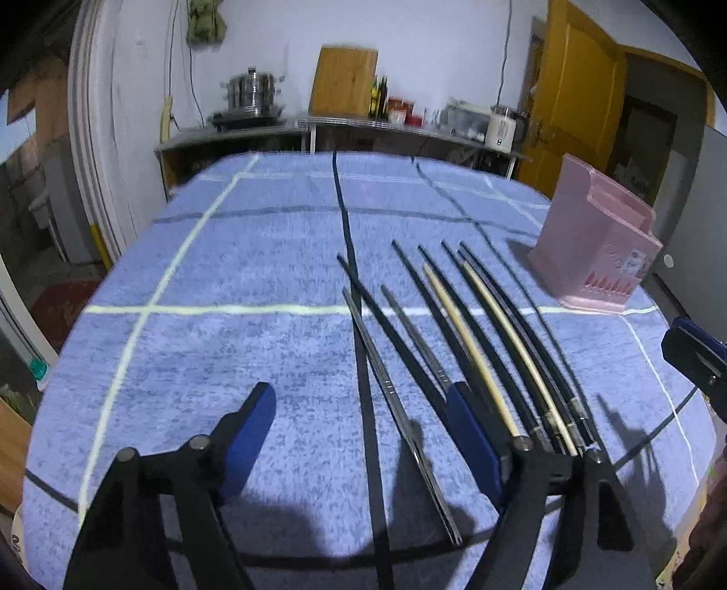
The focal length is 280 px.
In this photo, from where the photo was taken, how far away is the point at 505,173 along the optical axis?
47.68 inches

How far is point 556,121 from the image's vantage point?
3.273 feet

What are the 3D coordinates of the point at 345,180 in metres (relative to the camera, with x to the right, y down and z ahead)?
(-0.022, -0.199, 0.392)

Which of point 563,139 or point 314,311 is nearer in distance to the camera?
point 314,311

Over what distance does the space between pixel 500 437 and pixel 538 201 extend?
0.61 metres

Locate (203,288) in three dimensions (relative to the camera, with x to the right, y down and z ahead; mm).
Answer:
(-121, -18, 192)

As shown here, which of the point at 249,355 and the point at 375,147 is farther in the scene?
the point at 375,147

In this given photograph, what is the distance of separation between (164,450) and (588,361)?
1.007 ft

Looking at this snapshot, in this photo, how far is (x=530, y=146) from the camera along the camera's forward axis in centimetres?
112.4

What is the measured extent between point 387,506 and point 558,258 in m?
0.28

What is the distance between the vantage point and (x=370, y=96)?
1180 millimetres

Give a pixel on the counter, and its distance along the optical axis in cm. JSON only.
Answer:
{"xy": [204, 282], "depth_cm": 19.8}

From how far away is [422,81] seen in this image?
3.805ft

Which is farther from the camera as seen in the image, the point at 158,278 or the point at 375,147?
the point at 375,147

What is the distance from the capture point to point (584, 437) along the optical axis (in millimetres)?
129

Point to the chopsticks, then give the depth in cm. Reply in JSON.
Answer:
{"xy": [459, 345], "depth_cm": 18.1}

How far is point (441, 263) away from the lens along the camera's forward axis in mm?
252

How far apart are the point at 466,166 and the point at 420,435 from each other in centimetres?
170.6

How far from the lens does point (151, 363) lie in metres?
0.14
